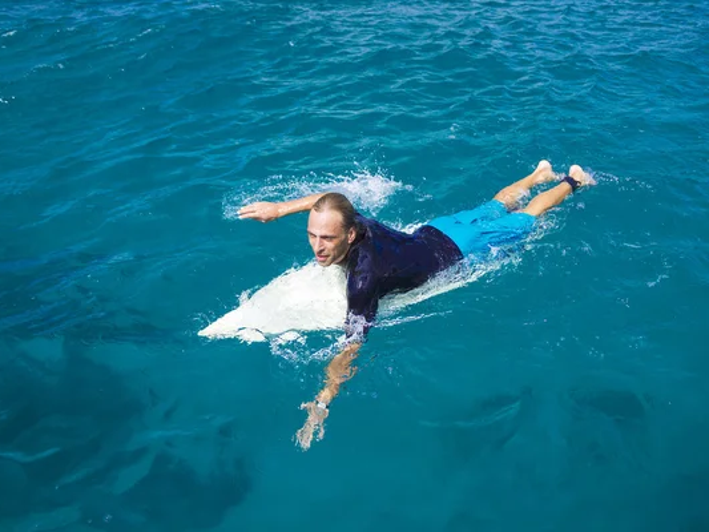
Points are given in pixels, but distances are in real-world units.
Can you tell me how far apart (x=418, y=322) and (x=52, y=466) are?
3.98 m

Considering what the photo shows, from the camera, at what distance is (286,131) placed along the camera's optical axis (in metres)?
10.4

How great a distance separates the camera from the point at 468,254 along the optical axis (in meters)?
6.89

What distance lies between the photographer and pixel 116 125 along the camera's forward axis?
1079 cm

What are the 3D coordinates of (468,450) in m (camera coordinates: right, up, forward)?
(1.09, -1.75, 5.42)

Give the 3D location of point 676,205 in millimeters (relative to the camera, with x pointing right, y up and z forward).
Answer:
(4777, 898, 8385)

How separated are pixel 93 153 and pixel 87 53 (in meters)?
4.28

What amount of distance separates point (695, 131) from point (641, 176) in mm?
2276

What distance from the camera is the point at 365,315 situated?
556cm

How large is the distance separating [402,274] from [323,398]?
4.86 ft

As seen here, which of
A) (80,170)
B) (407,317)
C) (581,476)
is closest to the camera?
(581,476)

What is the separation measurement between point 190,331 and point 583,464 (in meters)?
4.43

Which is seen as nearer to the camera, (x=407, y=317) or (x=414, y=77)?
(x=407, y=317)

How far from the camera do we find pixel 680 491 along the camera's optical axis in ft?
16.5

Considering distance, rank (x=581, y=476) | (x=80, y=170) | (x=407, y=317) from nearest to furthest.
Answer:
(x=581, y=476) → (x=407, y=317) → (x=80, y=170)

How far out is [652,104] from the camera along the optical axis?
36.1 feet

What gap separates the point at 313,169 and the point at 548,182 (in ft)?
12.2

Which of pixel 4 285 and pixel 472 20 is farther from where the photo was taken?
pixel 472 20

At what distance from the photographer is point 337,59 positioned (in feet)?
42.2

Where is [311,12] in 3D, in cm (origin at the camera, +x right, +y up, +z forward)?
(-112, 669, 1516)

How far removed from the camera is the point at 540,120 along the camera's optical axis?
10465mm

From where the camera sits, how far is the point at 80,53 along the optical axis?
1289cm

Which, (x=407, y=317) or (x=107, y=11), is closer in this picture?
(x=407, y=317)
